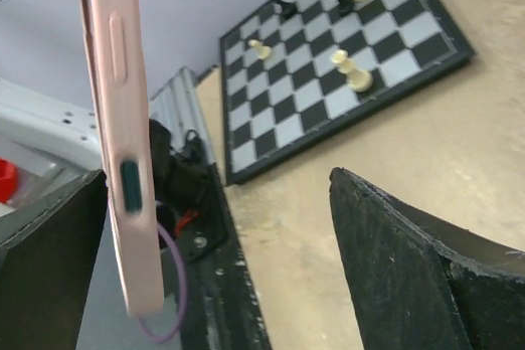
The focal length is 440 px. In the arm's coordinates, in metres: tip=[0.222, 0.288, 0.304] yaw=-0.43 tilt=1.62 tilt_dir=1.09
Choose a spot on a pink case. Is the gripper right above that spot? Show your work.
Pink case: pixel (121, 3)
Going straight down, the gripper lands at: (213, 201)
Error right in the image ≈ 0.028 m (measured parallel to the ground, though from here the point appears left of the landing spot)
Error up in the image ≈ 0.009 m
Image right, in the arm's axes = (cos(yaw), sin(yaw)) = (cos(-0.43), sin(-0.43)) = (0.909, -0.417)
Image up, in the arm's axes = (-sin(yaw), cos(yaw)) = (0.417, 0.909)
Move = error right × image right + error up × image up = 0.028 × (0.909, -0.417) + 0.009 × (0.417, 0.909) = (0.029, -0.003) m
Target = tip + move = (0.222, 0.288) + (0.029, -0.003) = (0.251, 0.285) m
Distance to move = √(0.029² + (-0.003)²) = 0.029 m
Lined up (within 0.02 m)? 0.029 ≥ 0.02, so no
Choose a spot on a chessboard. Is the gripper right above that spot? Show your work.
Chessboard: pixel (292, 103)
Going straight down, the gripper lands at: (213, 201)
Error right in the image ≈ -0.080 m (measured parallel to the ground, though from here the point appears right of the landing spot)
Error up in the image ≈ 0.331 m
Image right, in the arm's axes = (cos(yaw), sin(yaw)) = (cos(-0.43), sin(-0.43)) = (0.909, -0.417)
Image up, in the arm's axes = (-sin(yaw), cos(yaw)) = (0.417, 0.909)
Move = error right × image right + error up × image up = -0.080 × (0.909, -0.417) + 0.331 × (0.417, 0.909) = (0.065, 0.334) m
Target = tip + move = (0.222, 0.288) + (0.065, 0.334) = (0.287, 0.622) m
Distance to move = √(0.065² + 0.334²) = 0.340 m
Lined up (within 0.02 m)? 0.340 ≥ 0.02, so no
